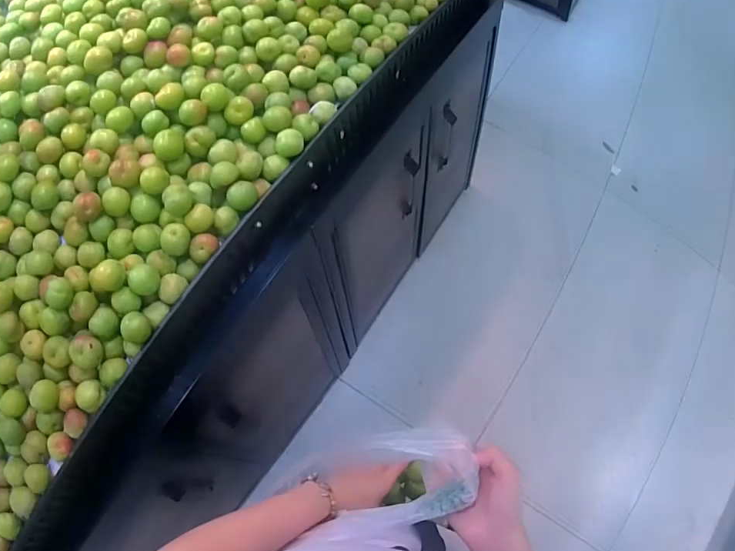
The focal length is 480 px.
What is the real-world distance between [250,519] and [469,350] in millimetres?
1081

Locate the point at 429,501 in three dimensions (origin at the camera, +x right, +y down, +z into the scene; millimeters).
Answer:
(61, 196, 383)

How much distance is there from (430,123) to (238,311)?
1.911 ft

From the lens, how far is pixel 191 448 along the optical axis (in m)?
0.749

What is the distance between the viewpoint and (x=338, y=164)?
735 millimetres

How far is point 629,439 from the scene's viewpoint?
1.256 m

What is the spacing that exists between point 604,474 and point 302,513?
3.835 ft

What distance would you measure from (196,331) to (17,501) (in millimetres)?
348

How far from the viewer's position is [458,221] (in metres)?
1.558

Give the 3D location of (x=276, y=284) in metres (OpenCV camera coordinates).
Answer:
(-0.141, 0.013, 0.731)

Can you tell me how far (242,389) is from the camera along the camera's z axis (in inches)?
31.89

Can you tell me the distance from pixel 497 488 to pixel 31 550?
1.971 ft

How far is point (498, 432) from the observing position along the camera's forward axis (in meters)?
1.284

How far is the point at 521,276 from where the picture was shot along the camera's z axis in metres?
1.494

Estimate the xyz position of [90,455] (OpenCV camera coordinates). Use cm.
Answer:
(-35.3, 22.7, 49.9)

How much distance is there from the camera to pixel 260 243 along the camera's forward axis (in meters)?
0.656

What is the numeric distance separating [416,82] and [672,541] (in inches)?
58.55

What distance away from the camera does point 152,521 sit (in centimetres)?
69.4
